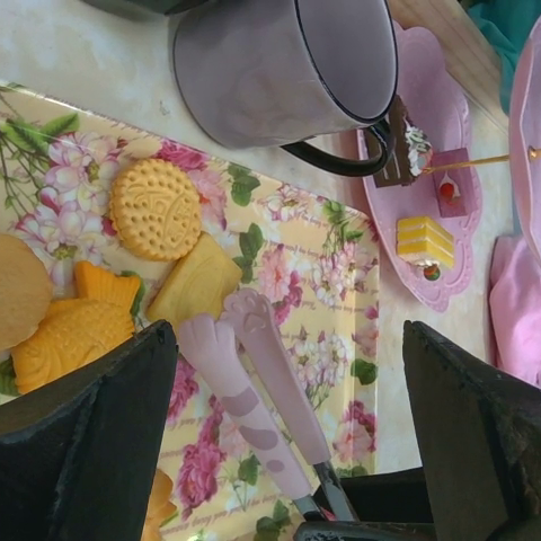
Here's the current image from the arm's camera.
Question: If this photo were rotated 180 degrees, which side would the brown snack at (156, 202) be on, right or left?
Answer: Right

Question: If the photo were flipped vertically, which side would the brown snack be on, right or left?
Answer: Left

